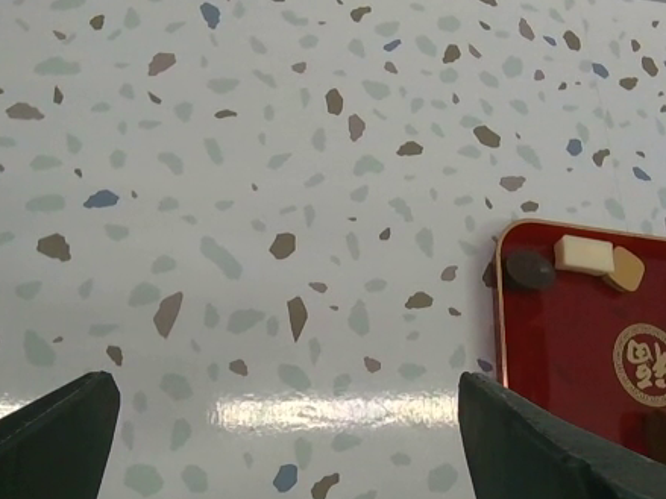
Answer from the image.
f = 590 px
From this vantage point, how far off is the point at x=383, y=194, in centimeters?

39.2 cm

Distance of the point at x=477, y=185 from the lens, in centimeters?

41.2 cm

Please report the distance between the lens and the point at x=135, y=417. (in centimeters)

30.6 cm

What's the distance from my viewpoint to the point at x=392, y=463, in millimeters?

330 mm

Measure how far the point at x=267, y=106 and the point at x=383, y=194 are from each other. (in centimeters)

9.5 cm

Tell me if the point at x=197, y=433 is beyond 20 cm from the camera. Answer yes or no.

Yes

